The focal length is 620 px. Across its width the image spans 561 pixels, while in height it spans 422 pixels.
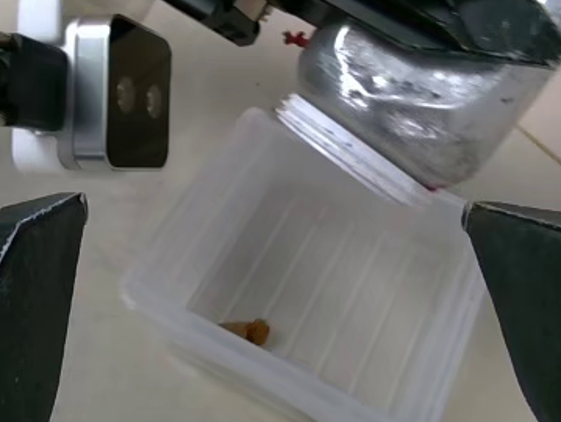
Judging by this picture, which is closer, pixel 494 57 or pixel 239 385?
pixel 494 57

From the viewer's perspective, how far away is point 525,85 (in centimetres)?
12.2

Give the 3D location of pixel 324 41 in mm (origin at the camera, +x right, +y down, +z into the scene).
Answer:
(9, -36, 130)

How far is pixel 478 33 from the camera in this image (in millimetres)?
116

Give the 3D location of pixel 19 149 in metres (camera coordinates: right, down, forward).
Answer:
(-0.061, -0.014, 0.139)

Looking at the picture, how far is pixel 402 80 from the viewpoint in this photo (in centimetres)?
12.4

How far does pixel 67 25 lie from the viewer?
5.44 inches

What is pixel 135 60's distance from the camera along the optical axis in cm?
14.5

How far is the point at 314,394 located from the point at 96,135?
127 mm

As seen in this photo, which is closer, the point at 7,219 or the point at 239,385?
the point at 7,219

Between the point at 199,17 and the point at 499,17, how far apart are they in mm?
65

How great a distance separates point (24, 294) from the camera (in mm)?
73

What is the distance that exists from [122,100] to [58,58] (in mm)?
17

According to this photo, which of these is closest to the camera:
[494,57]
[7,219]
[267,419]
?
[7,219]

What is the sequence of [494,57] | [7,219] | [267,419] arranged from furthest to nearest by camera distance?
1. [267,419]
2. [494,57]
3. [7,219]

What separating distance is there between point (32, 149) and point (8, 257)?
7.6cm

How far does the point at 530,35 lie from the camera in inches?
4.59

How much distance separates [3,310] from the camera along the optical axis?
6.7cm

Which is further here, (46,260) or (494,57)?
(494,57)

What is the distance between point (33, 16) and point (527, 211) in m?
0.112

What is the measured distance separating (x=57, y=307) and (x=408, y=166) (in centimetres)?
7.7

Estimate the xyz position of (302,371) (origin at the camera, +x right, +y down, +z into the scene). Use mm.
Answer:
(7, 56, 224)

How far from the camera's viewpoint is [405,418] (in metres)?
0.218
